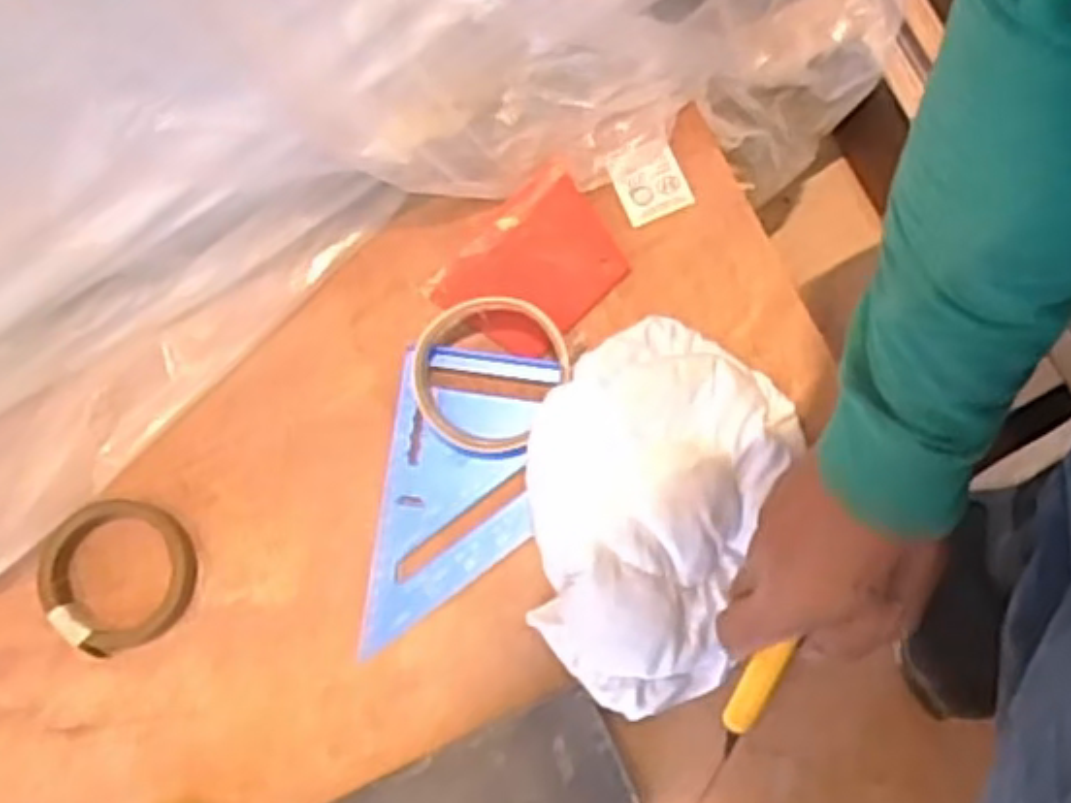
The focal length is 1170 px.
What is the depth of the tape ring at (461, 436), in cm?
65.0
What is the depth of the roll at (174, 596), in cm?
65.1
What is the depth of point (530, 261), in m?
0.688
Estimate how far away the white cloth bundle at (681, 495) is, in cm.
63.9
